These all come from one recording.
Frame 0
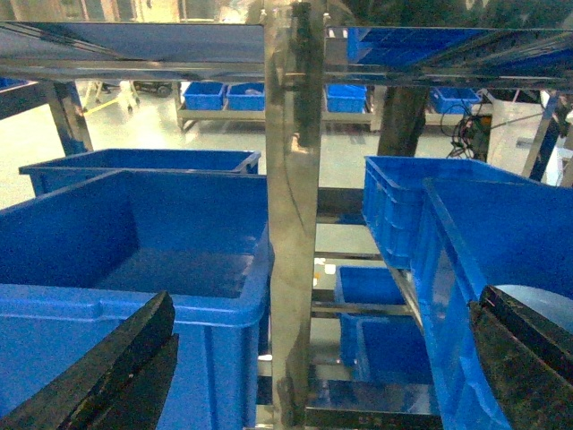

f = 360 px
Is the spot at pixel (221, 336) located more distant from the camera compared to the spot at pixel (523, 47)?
No.
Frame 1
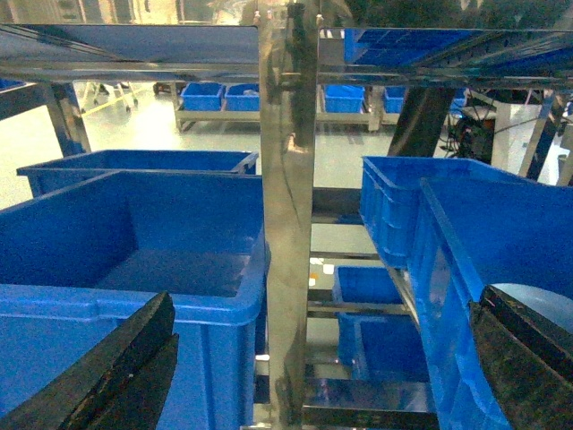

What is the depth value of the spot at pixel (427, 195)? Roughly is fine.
558 mm.
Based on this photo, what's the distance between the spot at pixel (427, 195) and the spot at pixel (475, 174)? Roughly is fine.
571 mm.
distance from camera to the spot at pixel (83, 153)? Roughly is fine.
1004 mm.
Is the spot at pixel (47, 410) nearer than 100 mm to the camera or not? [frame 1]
Yes.
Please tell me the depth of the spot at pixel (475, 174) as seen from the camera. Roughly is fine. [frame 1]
1028 mm.
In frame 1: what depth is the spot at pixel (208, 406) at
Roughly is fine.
311 mm.
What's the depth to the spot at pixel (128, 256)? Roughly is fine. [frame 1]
744 mm.
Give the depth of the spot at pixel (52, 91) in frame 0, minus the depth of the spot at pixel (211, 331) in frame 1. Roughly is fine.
691 mm.
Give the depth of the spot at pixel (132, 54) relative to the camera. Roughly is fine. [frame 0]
430 mm.
